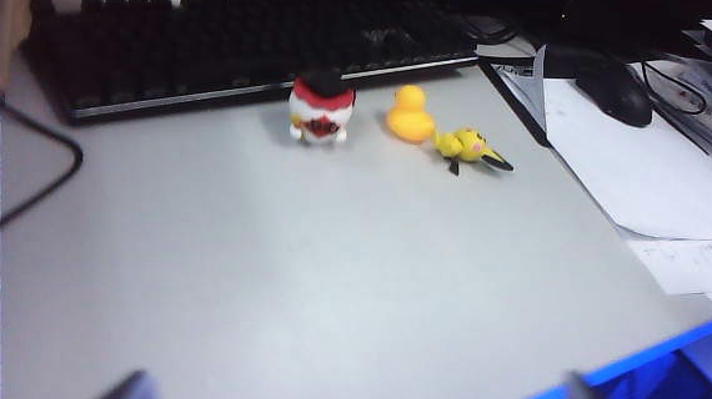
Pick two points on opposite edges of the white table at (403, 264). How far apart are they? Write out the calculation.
Physical size: about 43.9 cm
Edges: (11, 323), (616, 233)
Size in the image = sqrt((616 - 11)^2 + (323 - 233)^2) = 612 px
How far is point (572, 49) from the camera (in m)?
0.808
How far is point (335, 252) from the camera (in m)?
0.390
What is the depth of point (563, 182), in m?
0.549
